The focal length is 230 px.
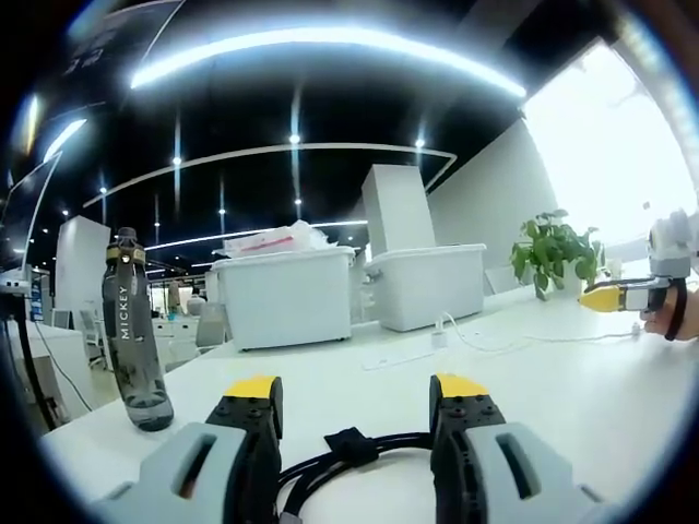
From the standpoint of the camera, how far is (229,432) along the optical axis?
0.158 feet

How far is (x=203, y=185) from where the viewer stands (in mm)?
3097

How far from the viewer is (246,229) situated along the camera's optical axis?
469.8 centimetres

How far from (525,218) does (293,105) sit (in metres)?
3.03

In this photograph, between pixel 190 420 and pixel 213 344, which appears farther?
pixel 213 344

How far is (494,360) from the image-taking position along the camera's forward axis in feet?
0.98

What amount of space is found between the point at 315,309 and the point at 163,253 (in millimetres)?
6014

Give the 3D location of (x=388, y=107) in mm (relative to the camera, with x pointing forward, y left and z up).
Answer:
(2233, -369, 1866)

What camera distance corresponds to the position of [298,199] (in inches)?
165.52

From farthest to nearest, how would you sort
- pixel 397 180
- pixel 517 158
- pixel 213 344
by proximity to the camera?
1. pixel 397 180
2. pixel 517 158
3. pixel 213 344

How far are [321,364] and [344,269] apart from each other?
0.30 meters

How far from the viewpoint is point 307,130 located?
2.50 m

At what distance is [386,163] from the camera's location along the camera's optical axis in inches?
136.43

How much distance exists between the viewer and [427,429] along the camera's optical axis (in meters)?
0.17

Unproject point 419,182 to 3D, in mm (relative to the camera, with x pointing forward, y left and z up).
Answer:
(3179, -935, 1230)

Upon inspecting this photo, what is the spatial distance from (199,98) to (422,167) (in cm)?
349.8

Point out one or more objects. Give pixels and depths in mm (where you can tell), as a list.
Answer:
- black Velcro strap [352, 444]: 140 mm
- white desktop [568, 382]
- dark water bottle [133, 333]
- potted plant [555, 254]

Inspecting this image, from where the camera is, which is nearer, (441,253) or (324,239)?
(441,253)
